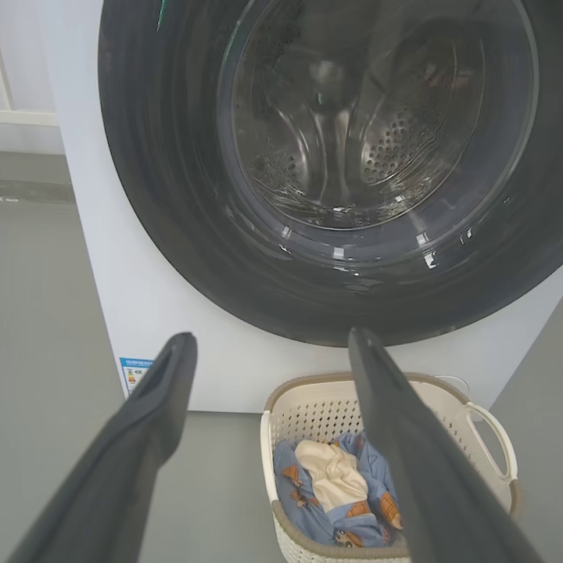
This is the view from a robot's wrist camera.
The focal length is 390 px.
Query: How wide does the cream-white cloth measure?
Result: 62mm.
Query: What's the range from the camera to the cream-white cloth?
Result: 490mm.
